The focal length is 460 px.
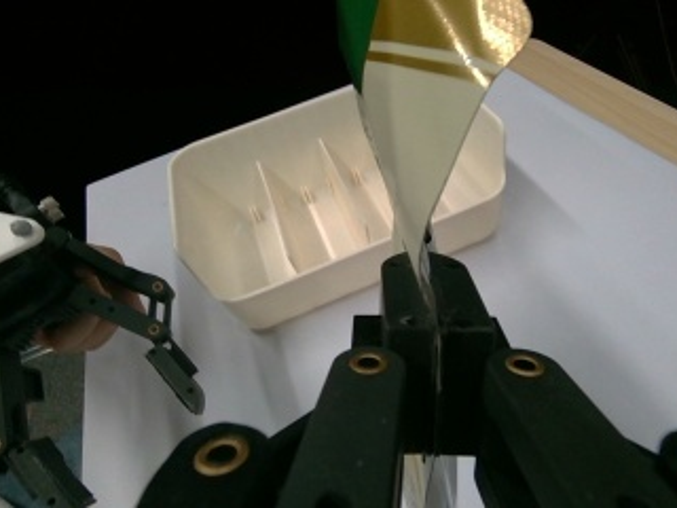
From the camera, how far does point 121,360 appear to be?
372mm

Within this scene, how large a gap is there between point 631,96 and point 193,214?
18.43 inches

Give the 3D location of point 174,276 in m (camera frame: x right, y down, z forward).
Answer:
(-0.145, 0.020, 0.421)

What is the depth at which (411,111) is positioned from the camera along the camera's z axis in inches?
3.18

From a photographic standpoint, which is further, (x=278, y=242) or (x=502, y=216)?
(x=278, y=242)

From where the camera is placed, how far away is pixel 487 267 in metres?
0.342

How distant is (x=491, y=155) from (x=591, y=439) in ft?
1.028

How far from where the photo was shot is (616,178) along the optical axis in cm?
36.9

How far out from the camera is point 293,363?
0.330m

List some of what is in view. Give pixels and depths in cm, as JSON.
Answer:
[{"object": "pouch", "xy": [432, 117], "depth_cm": 7.8}]

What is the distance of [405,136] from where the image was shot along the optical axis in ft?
0.273

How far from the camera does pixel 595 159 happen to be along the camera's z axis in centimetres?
39.1

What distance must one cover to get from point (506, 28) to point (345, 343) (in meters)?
0.274

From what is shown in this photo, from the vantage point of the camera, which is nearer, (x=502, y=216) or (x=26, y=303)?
(x=26, y=303)

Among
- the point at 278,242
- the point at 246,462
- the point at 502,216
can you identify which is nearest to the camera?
the point at 246,462

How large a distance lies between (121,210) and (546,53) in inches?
21.53

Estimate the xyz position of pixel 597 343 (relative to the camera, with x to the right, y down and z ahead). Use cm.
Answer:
(16.4, 5.7, 27.8)

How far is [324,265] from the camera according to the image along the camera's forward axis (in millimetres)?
313
